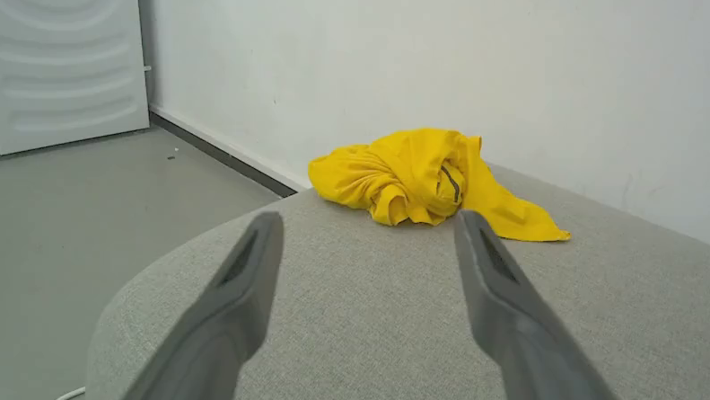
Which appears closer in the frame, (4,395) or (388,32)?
(4,395)

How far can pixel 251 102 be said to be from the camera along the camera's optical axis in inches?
49.14

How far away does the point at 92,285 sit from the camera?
2.979 ft

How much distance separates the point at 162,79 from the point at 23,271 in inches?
33.10

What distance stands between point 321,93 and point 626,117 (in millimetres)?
653

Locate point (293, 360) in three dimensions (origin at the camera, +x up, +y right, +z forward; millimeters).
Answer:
(-104, -40, 304)

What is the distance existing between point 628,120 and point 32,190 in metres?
1.394

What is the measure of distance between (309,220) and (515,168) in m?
0.469

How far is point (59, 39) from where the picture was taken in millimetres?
1250

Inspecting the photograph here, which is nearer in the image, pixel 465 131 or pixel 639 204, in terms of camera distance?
pixel 639 204

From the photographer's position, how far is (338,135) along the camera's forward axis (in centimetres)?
104.9

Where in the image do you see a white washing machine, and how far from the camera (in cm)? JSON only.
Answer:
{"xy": [37, 1], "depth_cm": 117.2}

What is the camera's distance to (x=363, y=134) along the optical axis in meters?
0.995

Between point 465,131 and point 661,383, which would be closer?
point 661,383

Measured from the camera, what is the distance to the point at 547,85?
685mm

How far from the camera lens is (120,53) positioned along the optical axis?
1.395 m

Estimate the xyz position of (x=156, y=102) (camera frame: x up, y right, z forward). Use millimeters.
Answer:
(359, -727, 1646)

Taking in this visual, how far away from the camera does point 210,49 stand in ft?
4.258
